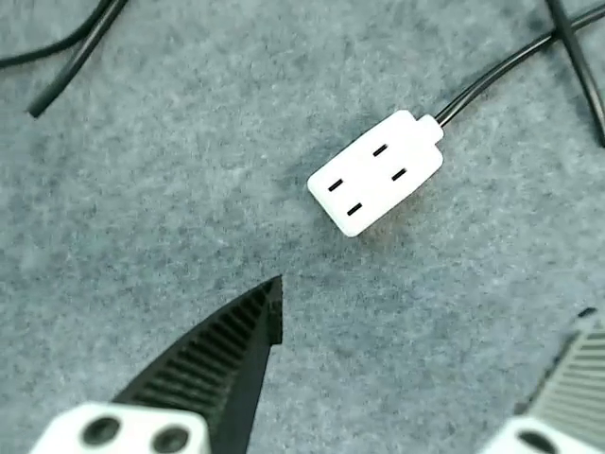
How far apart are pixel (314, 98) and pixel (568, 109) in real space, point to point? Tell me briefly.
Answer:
Estimated: 103 millimeters.
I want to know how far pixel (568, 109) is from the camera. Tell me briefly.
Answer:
173 millimeters.
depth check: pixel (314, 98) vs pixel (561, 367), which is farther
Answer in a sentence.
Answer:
Pixel (314, 98) is the farther one.
